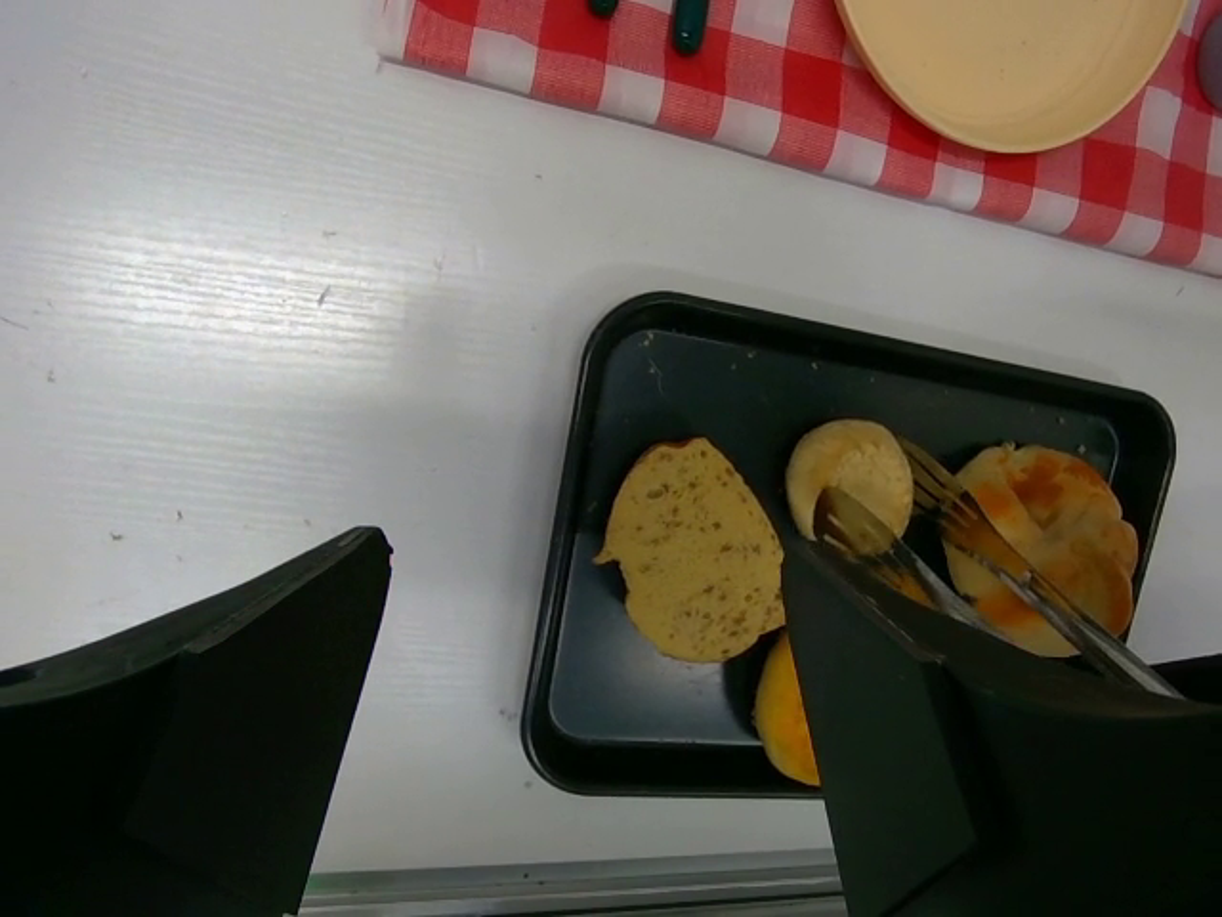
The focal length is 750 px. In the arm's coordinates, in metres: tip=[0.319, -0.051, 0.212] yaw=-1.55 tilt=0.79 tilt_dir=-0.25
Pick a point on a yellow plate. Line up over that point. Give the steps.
Yellow plate: at (1003, 75)
Where the gripper would land: (484, 445)
Offset right in the image: about 0.252 m
Offset up in the image: about 0.179 m
Image right, in the arm's axes = (cos(yaw), sin(yaw)) = (cos(-1.55), sin(-1.55)) = (0.021, -1.000)
Image up, in the arm's axes = (-sin(yaw), cos(yaw)) = (1.000, 0.021)
Move = offset right * image right + offset up * image up = 0.252 * (0.021, -1.000) + 0.179 * (1.000, 0.021) = (0.184, -0.248) m
New position = tip + move = (0.319, -0.051) + (0.184, -0.248) = (0.503, -0.299) m
Distance to move = sqrt(0.184^2 + (-0.248)^2) = 0.309 m
Lined up already (within 0.02 m)? 0.309 >= 0.02, so no
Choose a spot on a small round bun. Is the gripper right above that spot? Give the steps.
Small round bun: at (854, 457)
Where the gripper would land: (484, 445)
Offset right in the image: about 0.168 m
Offset up in the image: about -0.005 m
Image right, in the arm's axes = (cos(yaw), sin(yaw)) = (cos(-1.55), sin(-1.55)) = (0.021, -1.000)
Image up, in the arm's axes = (-sin(yaw), cos(yaw)) = (1.000, 0.021)
Move = offset right * image right + offset up * image up = 0.168 * (0.021, -1.000) + (-0.005) * (1.000, 0.021) = (-0.001, -0.168) m
New position = tip + move = (0.319, -0.051) + (-0.001, -0.168) = (0.318, -0.219) m
Distance to move = sqrt((-0.001)^2 + (-0.168)^2) = 0.168 m
Lined up (within 0.02 m)? 0.168 >= 0.02, so no
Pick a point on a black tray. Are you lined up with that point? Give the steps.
Black tray: at (625, 721)
Where the gripper would land: (484, 445)
Offset right in the image: about 0.069 m
Offset up in the image: about -0.144 m
Image right, in the arm's axes = (cos(yaw), sin(yaw)) = (cos(-1.55), sin(-1.55)) = (0.021, -1.000)
Image up, in the arm's axes = (-sin(yaw), cos(yaw)) = (1.000, 0.021)
Move = offset right * image right + offset up * image up = 0.069 * (0.021, -1.000) + (-0.144) * (1.000, 0.021) = (-0.143, -0.072) m
New position = tip + move = (0.319, -0.051) + (-0.143, -0.072) = (0.176, -0.123) m
Distance to move = sqrt((-0.143)^2 + (-0.072)^2) = 0.160 m
Lined up (within 0.02 m)? 0.160 >= 0.02, so no
